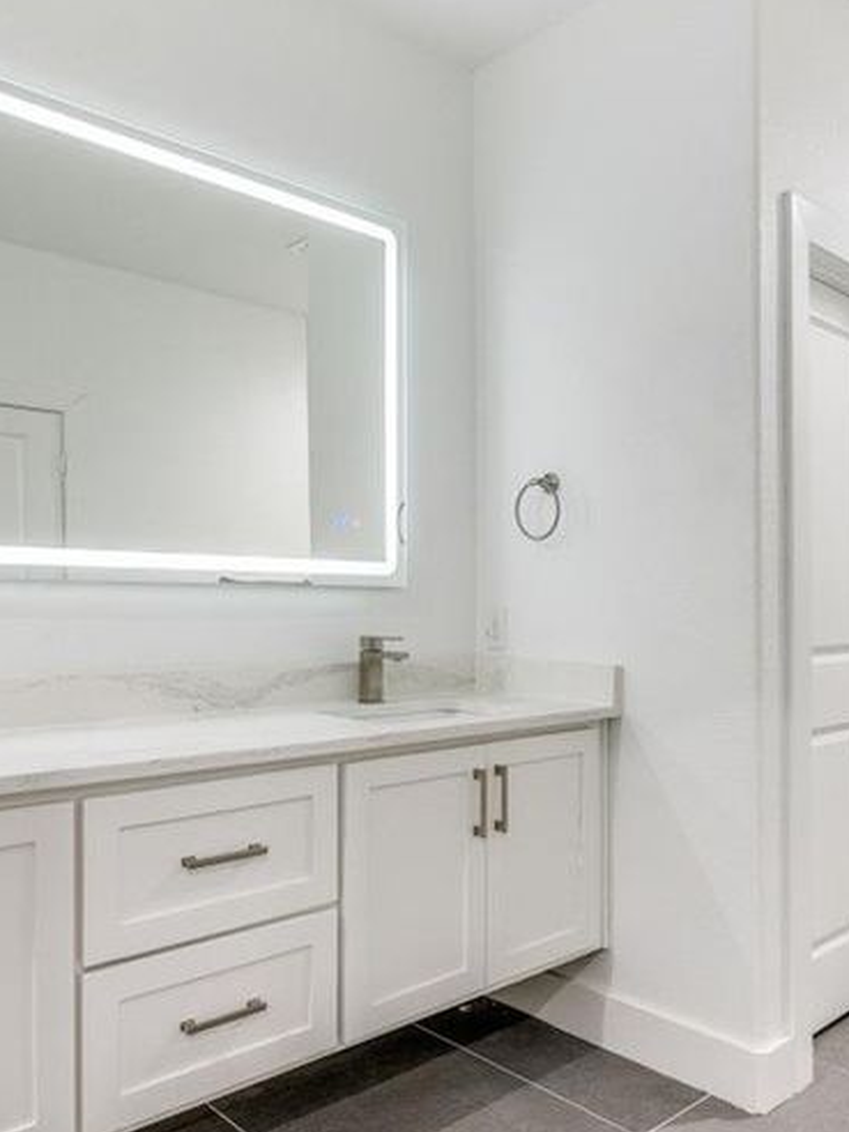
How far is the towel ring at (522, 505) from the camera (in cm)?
262.9
